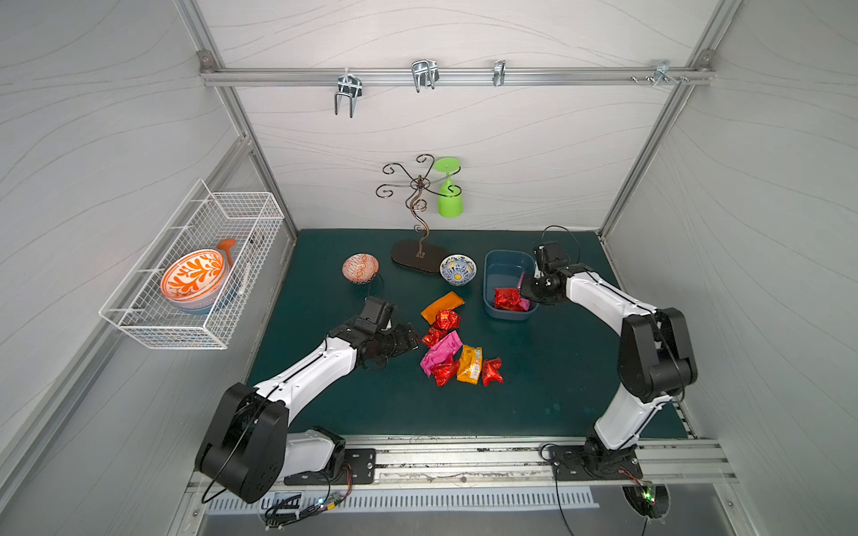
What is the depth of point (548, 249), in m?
0.770
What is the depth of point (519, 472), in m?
0.746
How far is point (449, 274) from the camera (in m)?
1.108
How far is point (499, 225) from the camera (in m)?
1.230
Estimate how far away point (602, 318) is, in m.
0.604
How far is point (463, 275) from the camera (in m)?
1.104
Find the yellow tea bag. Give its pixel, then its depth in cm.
(470, 363), 87.9 cm
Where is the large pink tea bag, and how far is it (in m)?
(449, 345), 0.907 m
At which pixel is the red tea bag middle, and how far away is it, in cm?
(433, 334), 94.2 cm
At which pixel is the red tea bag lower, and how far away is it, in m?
(445, 371), 0.865 m
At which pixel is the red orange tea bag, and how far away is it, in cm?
(446, 319), 96.8 cm
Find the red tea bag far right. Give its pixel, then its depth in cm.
(492, 369), 86.9 cm
